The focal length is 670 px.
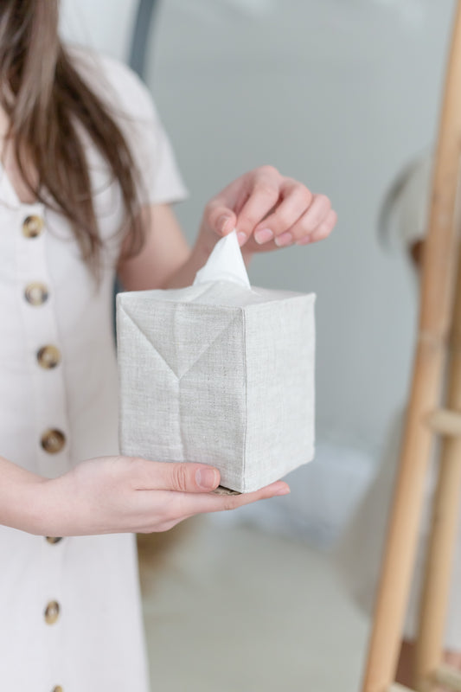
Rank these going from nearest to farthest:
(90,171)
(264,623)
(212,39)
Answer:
(90,171) → (264,623) → (212,39)

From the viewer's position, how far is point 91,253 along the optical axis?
0.69 meters

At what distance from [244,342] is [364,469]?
2023 mm

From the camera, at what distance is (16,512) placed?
19.1 inches

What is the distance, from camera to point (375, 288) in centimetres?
252

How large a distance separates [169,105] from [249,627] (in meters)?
1.87

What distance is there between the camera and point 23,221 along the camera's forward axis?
2.06ft

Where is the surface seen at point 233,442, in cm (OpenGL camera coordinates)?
(0, -7, -49)

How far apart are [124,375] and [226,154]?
2.15 meters

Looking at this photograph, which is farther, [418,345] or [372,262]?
[372,262]

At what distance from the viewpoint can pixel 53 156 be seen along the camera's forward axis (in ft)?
2.19

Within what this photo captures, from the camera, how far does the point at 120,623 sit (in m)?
0.72

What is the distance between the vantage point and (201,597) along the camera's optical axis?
203 cm

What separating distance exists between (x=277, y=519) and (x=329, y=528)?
20cm

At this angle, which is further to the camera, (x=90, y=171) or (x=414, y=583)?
(x=414, y=583)

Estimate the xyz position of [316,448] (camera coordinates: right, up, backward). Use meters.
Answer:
(0.32, -0.38, -2.51)

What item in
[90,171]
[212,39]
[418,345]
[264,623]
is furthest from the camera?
[212,39]

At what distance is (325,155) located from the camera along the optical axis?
2.49 m

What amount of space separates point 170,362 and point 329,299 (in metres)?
2.14

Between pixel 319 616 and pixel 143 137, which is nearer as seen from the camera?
pixel 143 137

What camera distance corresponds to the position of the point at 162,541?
216cm

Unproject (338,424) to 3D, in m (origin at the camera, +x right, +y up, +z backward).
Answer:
(0.42, -0.31, -2.63)

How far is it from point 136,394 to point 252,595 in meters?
1.69
